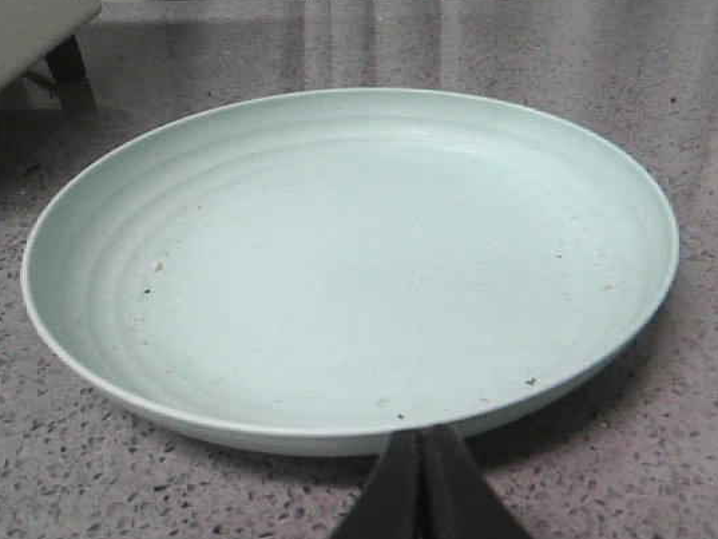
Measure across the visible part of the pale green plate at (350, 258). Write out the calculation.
Physical size ≈ 18.3 cm
Opposite edges: (22, 283), (676, 261)
Apparent size = √((676 − 22)² + (283 − 261)²) = 654 px
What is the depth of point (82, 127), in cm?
33.2
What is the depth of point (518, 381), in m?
0.185
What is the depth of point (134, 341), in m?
0.197
